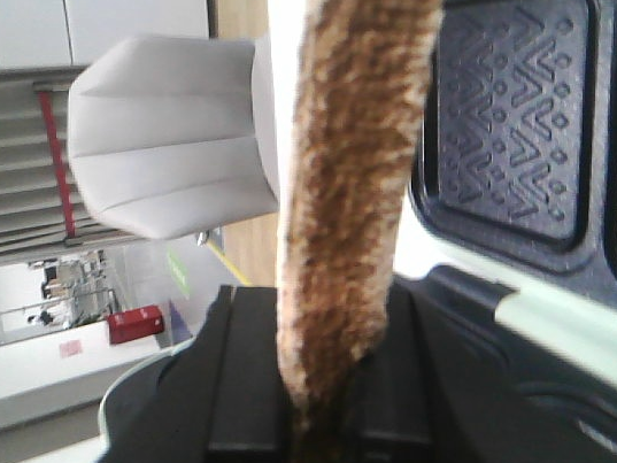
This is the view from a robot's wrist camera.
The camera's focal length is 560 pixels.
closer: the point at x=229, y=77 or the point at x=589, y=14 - the point at x=589, y=14
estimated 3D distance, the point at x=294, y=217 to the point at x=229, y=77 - 1.41 metres
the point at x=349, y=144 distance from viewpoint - 0.07 metres
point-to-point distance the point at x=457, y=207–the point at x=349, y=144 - 0.23 metres
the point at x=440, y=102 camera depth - 0.30 metres
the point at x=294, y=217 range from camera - 0.08 metres
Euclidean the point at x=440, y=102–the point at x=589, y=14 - 0.10 metres
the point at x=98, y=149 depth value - 1.41 metres
